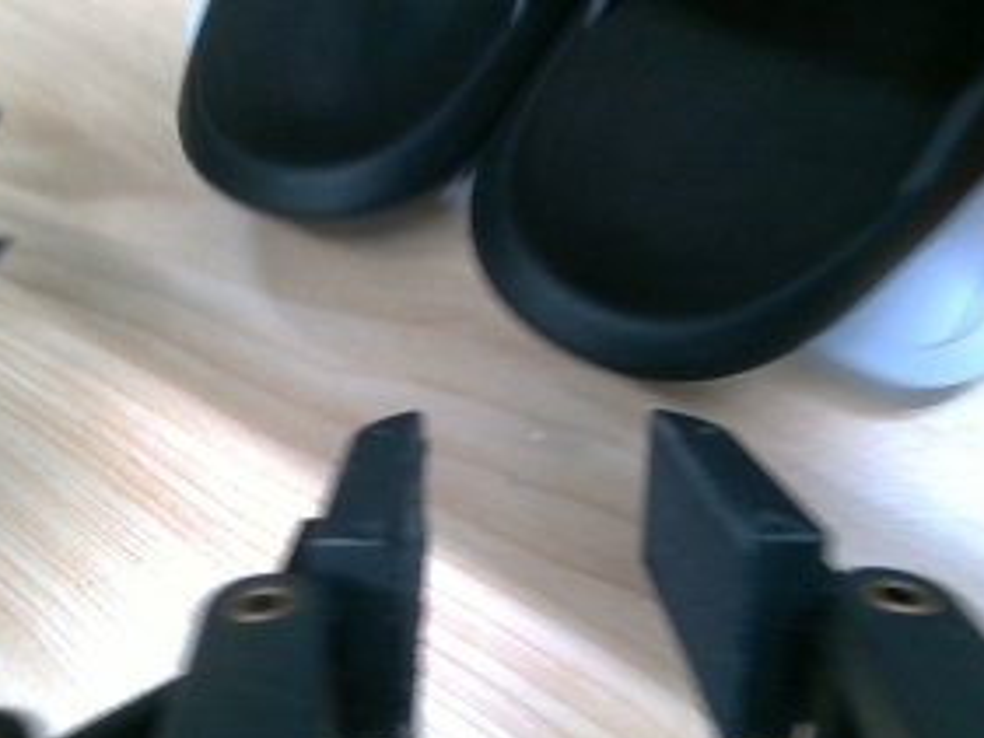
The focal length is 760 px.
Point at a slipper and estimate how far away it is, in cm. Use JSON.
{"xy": [344, 92], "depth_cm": 18.5}
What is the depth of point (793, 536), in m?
0.07
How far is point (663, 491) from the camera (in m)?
0.10
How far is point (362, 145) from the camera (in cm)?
17.7
